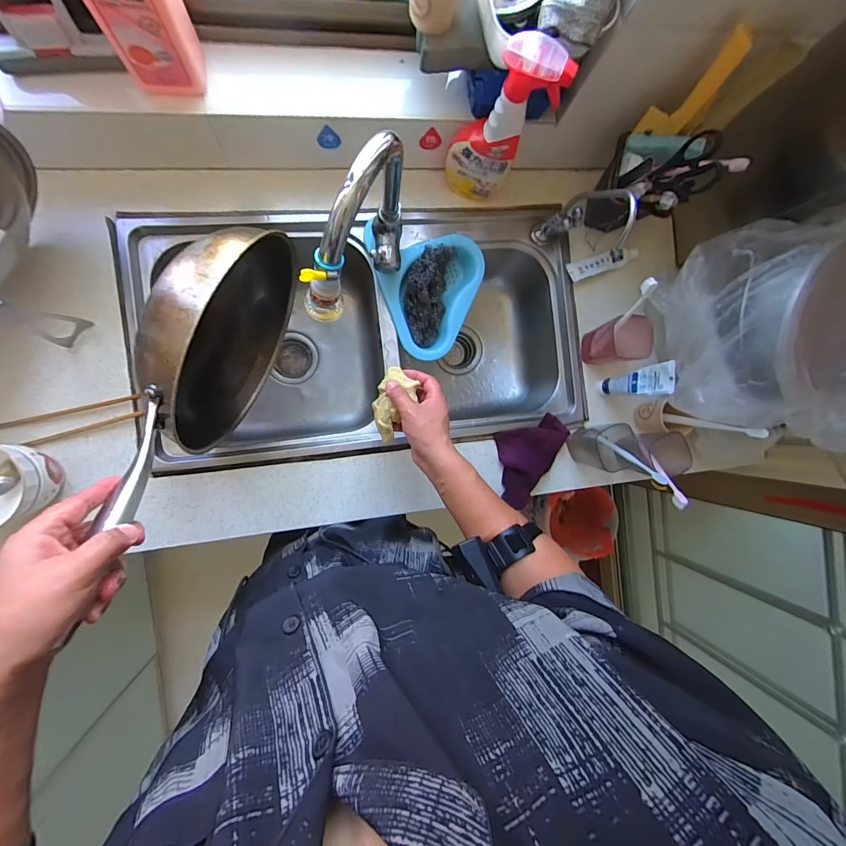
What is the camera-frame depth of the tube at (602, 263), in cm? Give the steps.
Edge pixels: (568, 274), (638, 252)
Actual size across the line of sight: about 14.0 cm
Apparent size = sqrt((638 - 568)^2 + (274 - 252)^2) = 73 px
Focal length: about 390 px
Depth = focal length * actual size / apparent size = 390 * 14.0 / 73 = 74.8 cm
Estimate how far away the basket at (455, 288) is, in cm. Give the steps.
Edge pixels: (430, 239), (429, 362)
Actual size across the line of sight: about 22.2 cm
Apparent size = sqrt((430 - 429)^2 + (362 - 239)^2) = 123 px
Depth = focal length * actual size / apparent size = 390 * 22.2 / 123 = 70.4 cm
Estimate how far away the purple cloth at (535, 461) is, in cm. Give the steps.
Edge pixels: (553, 415), (502, 499)
Actual size across the line of sight: about 17.7 cm
Apparent size = sqrt((553 - 502)^2 + (499 - 415)^2) = 98 px
Depth = focal length * actual size / apparent size = 390 * 17.7 / 98 = 70.4 cm
